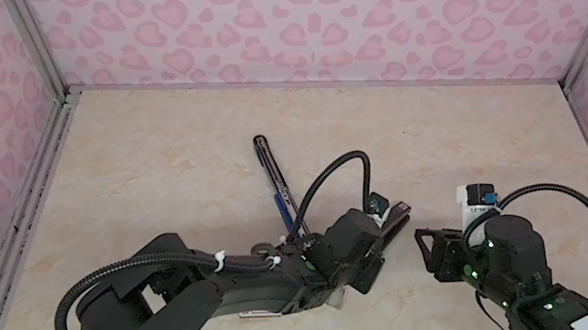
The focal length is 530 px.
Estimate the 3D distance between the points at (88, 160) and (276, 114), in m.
0.405
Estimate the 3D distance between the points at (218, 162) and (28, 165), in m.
0.416
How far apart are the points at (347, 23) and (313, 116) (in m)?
0.214
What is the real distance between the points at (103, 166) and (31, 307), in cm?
30.3
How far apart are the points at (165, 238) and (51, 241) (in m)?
0.566
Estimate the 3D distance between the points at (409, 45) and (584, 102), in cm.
43.8
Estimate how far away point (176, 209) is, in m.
1.029
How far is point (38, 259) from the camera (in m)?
0.964
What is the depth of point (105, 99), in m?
1.210
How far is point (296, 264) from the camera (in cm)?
67.1
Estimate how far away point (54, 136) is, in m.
1.172
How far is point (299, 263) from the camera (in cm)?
68.0
